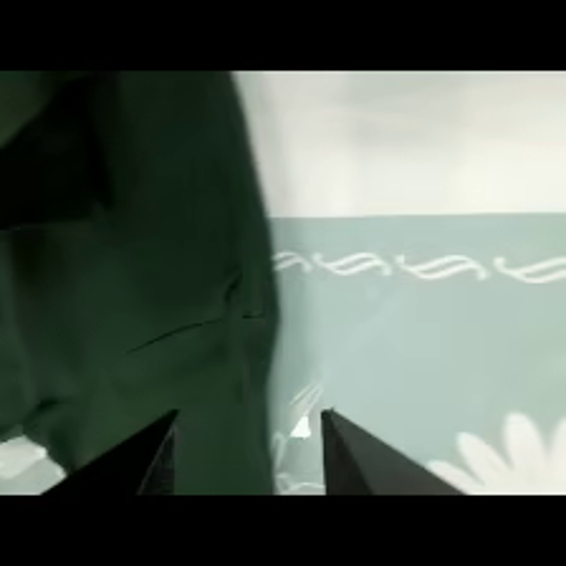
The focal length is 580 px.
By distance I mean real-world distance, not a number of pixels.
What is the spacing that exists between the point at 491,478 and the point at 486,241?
0.098 m

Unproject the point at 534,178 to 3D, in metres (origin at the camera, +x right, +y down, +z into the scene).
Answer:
(0.091, -0.043, 0.184)

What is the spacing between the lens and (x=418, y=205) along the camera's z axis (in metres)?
0.209

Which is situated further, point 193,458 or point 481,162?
point 193,458

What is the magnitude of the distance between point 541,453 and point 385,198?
0.365 feet

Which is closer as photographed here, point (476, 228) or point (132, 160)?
point (476, 228)

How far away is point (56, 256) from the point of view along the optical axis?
1.110 feet

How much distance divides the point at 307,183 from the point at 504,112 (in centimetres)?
7.5

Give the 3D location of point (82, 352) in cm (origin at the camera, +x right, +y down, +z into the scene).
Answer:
(-10.4, 2.4, 36.7)

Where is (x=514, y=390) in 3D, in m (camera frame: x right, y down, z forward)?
(0.098, 0.028, 0.213)

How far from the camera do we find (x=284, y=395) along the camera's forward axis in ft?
0.923

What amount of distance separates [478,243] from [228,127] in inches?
4.31

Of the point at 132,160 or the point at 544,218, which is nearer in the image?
the point at 544,218

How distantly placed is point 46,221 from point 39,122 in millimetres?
57

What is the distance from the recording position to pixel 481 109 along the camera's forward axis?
186 millimetres

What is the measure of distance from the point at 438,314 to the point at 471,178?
52 mm

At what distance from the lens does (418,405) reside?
23.9 centimetres

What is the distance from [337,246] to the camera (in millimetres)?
234

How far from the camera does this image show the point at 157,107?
0.254m

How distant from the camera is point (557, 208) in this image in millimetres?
183

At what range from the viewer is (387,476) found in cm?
14.1
